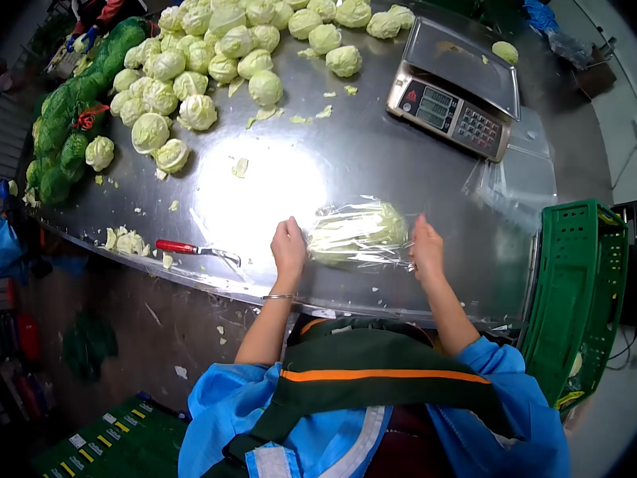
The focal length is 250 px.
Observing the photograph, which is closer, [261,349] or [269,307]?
[261,349]

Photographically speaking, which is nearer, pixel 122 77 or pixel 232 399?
pixel 232 399

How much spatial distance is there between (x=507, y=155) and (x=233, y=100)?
788mm

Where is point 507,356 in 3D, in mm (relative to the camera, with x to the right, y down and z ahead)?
(265, 168, 237)

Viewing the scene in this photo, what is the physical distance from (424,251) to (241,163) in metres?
0.44

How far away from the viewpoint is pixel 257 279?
537mm

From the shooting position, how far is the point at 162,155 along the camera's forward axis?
1.599 feet

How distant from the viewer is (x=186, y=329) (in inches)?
53.08

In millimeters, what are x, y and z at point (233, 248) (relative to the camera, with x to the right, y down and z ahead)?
(-194, 23, 541)

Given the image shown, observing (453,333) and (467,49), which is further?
(467,49)

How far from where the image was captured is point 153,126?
475 mm

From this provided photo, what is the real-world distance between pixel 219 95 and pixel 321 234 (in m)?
0.51

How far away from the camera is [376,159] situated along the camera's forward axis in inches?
21.52

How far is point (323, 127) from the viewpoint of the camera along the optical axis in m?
0.55

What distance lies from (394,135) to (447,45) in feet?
1.08

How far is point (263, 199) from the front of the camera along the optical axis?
55.4cm

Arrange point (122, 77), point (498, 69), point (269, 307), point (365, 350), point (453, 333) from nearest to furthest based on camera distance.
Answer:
point (365, 350), point (453, 333), point (269, 307), point (498, 69), point (122, 77)

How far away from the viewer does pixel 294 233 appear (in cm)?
44.3

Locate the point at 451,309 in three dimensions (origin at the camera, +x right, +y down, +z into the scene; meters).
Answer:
(0.206, 0.111, 0.330)

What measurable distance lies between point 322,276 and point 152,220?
1.579 ft

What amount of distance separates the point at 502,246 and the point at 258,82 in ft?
2.51

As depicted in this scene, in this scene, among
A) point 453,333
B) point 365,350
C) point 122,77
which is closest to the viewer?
point 365,350

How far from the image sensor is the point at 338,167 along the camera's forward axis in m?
0.55
